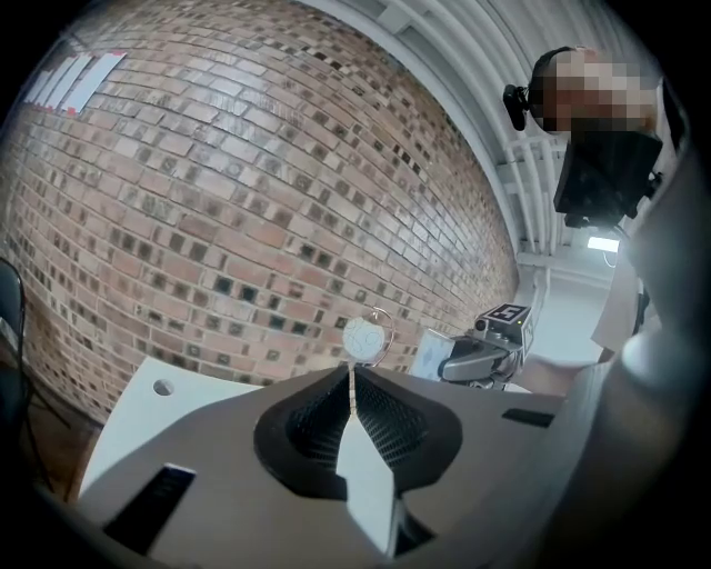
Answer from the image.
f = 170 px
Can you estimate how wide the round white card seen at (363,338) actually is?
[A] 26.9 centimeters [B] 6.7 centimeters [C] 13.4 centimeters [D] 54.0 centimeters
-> [C]
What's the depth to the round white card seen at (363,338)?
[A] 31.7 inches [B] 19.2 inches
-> [B]
